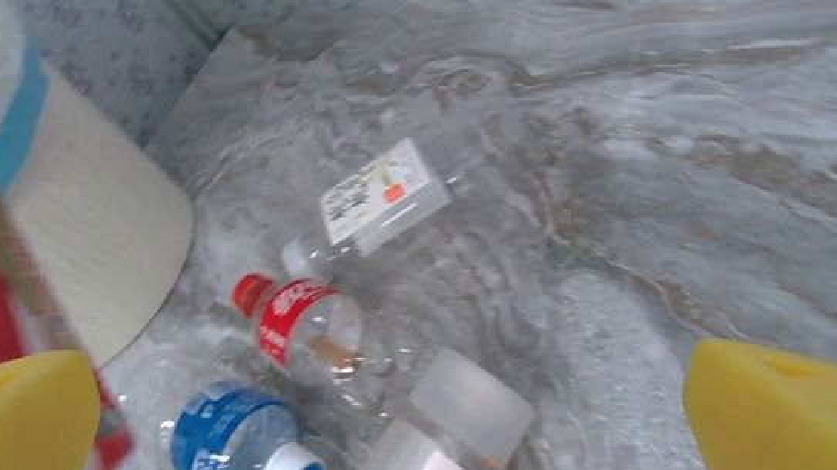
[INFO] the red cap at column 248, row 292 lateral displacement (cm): 9.6 left
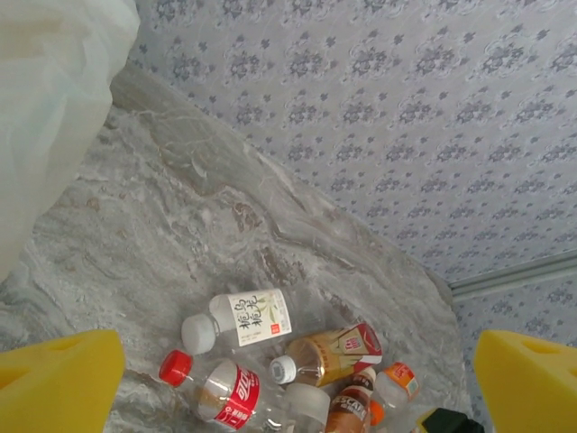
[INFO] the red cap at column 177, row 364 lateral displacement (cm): 11.3 left
